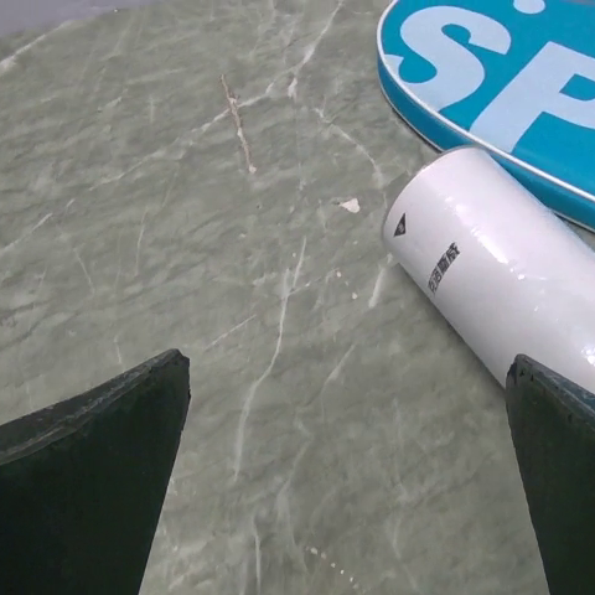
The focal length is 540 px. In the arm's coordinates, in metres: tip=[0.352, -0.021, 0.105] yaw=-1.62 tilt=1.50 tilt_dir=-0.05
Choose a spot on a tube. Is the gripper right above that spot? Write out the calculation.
Tube: at (533, 300)
Going straight down, the gripper lands at: (360, 469)
Offset right in the picture ≈ 0.068 m
Offset up in the picture ≈ 0.048 m
Picture right, in the arm's axes = (cos(yaw), sin(yaw)) = (cos(-1.62), sin(-1.62)) = (-0.049, -0.999)
Picture up, in the arm's axes = (-sin(yaw), cos(yaw)) = (0.999, -0.049)
Move = offset right × picture right + offset up × picture up = 0.068 × (-0.049, -0.999) + 0.048 × (0.999, -0.049) = (0.045, -0.070) m
Target = tip + move = (0.352, -0.021) + (0.045, -0.070) = (0.397, -0.091) m
Length of the move = √(0.045² + (-0.070)²) = 0.083 m
Lined up (within 0.02 m)? 0.083 ≥ 0.02, so no
